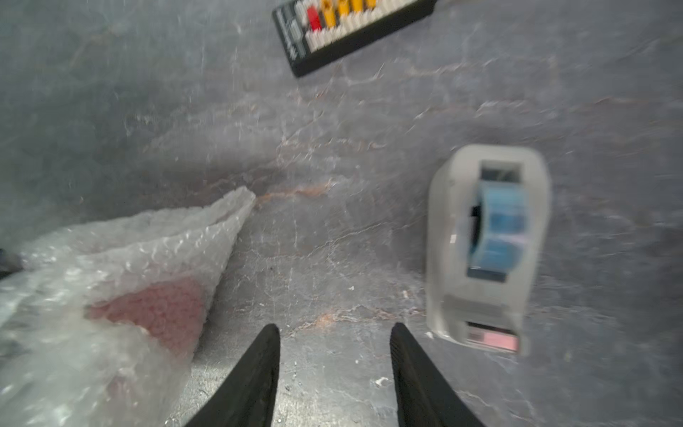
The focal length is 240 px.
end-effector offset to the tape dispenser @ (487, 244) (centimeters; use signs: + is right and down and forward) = [+8, -2, +4]
